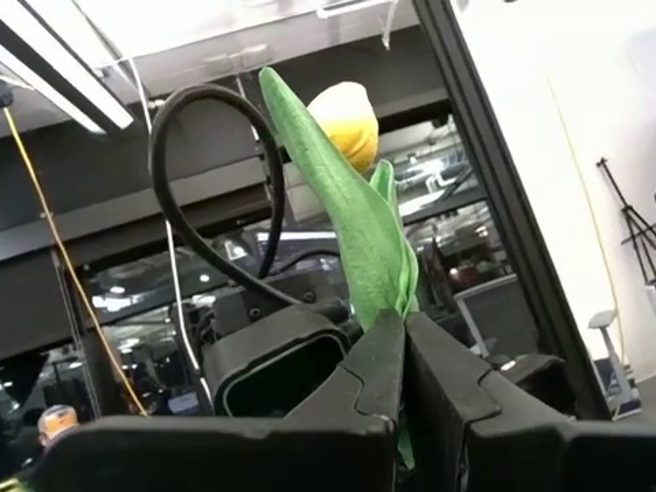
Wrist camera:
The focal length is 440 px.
1. Depth of point (58,192) from the viewer? Reply in plain English.
309 cm.
2. Give me the depth of point (528,126). Reply in plain English.
It's about 302 cm away.
3. How far does the camera sit from point (151,263)? Reply in plain English.
Roughly 338 cm from the viewpoint.
4. Find which of point (649,369) and point (137,356) lies farther from the camera. Reply in plain English.
Point (137,356) is deeper.
5. Estimate how far from the lens point (299,23) is. Reply in plain English.
It's roughly 302 cm from the lens.
6. What is the direct line distance between point (528,126) and point (555,208)? Reply in plain English.
Approximately 61 cm.
